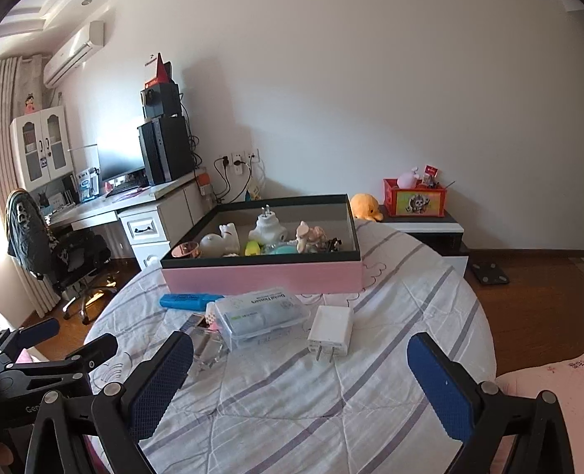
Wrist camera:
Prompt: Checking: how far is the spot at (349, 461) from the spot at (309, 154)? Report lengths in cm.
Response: 144.5

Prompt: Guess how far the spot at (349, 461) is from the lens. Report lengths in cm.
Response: 12.5

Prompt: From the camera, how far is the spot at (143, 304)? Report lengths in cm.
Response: 32.9

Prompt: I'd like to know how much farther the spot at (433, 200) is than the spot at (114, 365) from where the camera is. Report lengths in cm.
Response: 99.4

